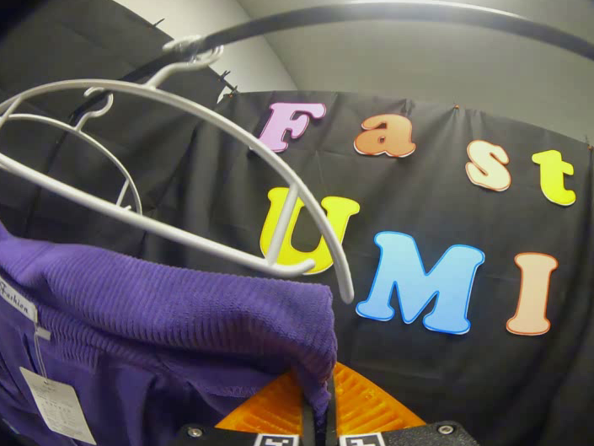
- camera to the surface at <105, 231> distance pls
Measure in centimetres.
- 79.7 cm.
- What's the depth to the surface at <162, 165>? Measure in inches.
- 40.6 in.
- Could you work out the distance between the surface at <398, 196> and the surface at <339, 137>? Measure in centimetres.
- 35.3 cm.
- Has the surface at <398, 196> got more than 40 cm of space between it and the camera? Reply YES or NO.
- YES.
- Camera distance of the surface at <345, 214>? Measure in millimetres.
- 858 mm.
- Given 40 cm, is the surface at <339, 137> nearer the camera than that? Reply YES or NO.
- NO.
